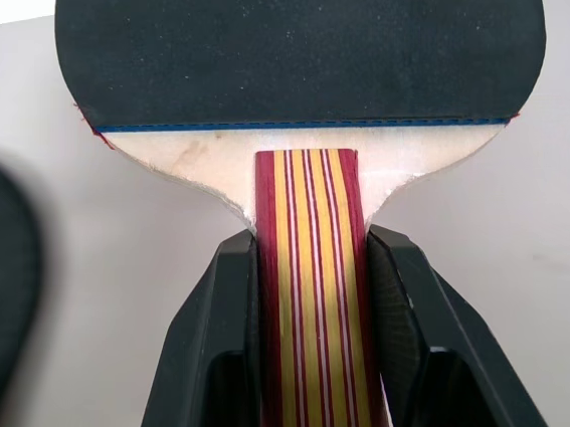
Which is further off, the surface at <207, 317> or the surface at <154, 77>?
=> The surface at <154, 77>
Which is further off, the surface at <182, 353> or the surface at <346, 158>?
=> The surface at <346, 158>
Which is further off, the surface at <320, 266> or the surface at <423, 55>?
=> The surface at <423, 55>
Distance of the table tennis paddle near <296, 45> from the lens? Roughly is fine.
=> 10 centimetres
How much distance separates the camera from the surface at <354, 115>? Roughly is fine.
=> 10 centimetres
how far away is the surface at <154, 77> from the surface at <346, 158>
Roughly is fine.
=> 5 centimetres
